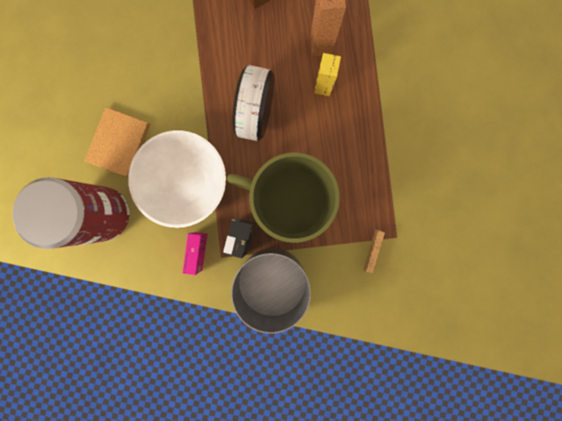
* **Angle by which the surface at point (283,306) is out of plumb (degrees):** 90
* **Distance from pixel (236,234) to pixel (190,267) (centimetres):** 7.6
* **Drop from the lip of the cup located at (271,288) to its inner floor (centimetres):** 6.3
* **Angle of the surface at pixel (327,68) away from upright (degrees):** 89
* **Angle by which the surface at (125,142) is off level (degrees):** 0
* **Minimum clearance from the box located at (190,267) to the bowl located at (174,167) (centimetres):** 0.9
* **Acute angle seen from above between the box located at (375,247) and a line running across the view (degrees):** 73
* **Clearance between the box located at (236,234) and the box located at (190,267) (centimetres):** 3.4
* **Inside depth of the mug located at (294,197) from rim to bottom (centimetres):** 8.3
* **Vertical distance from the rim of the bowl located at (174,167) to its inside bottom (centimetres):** 3.6
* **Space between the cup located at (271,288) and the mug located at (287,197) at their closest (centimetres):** 1.7
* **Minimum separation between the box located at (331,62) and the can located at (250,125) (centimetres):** 5.3
